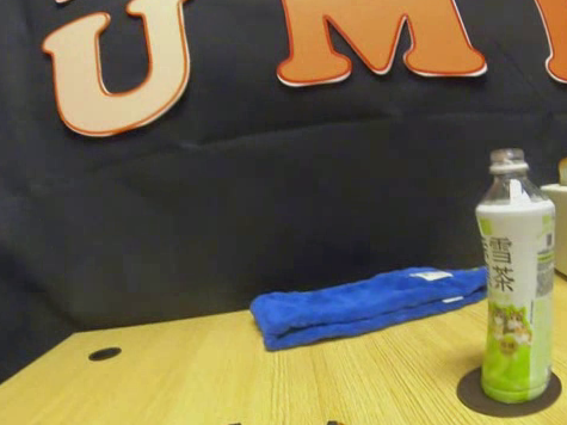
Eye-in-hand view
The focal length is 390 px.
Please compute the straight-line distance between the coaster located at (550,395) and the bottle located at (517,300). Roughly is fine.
10 centimeters
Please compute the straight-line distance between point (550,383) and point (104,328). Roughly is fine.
73 centimeters
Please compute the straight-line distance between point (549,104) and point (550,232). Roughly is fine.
57 centimeters
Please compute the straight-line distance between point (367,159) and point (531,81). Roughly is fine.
39 centimeters
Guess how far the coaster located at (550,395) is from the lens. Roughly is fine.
21 centimeters
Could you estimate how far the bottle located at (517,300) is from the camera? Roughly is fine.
22 centimeters
